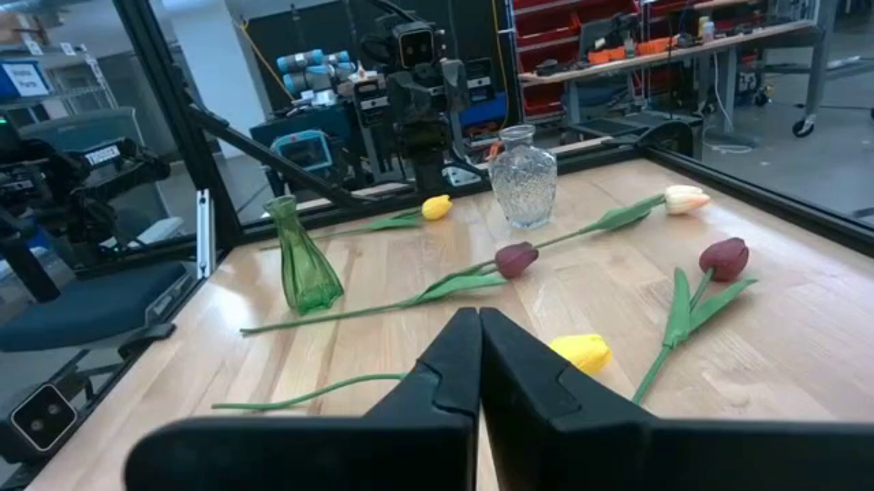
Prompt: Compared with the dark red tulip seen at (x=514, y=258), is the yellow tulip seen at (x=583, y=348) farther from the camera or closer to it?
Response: Closer.

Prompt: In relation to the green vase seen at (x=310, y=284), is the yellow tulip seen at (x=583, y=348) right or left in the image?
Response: Right.

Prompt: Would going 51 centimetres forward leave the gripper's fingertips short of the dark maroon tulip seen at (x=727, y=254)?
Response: Nope.

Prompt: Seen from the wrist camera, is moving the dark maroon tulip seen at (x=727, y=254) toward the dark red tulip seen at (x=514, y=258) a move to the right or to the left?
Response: Left.

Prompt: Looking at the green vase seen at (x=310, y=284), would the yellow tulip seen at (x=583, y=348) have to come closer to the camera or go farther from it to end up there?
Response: Farther.

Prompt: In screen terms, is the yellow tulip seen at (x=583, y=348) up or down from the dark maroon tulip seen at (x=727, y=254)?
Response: Down.

